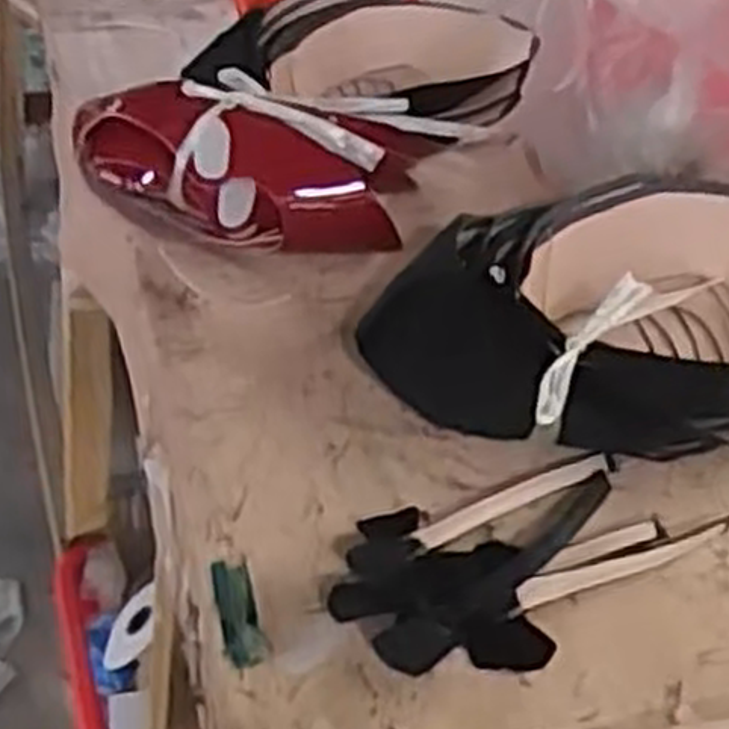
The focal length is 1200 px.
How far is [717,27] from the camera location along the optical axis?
71.9cm

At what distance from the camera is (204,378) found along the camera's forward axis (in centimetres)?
66.4

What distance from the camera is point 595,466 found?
637 millimetres

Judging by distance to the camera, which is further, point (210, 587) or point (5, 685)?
point (5, 685)

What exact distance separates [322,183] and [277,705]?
321 millimetres

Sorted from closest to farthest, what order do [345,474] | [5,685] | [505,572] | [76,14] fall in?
[505,572]
[345,474]
[76,14]
[5,685]

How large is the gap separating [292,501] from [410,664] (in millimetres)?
118

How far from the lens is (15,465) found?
5.162 ft

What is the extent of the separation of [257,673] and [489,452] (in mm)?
183

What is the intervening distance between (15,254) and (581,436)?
1390 millimetres

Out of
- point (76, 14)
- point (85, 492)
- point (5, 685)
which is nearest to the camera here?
point (76, 14)

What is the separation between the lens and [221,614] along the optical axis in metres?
0.542

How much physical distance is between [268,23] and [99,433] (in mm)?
477

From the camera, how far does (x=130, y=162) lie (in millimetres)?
682

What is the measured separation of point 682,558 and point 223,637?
227 millimetres

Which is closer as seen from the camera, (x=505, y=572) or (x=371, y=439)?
(x=505, y=572)

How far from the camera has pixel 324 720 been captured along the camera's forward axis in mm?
509

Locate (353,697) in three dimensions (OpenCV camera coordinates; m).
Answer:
(-0.005, 0.141, 0.521)

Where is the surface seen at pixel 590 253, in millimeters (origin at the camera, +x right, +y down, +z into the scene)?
(131, -65, 692)

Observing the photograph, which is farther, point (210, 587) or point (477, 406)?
point (477, 406)

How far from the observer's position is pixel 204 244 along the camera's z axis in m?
0.731

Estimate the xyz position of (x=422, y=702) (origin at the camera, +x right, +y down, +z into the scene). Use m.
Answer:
(0.025, 0.144, 0.525)

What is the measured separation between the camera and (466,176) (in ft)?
2.817
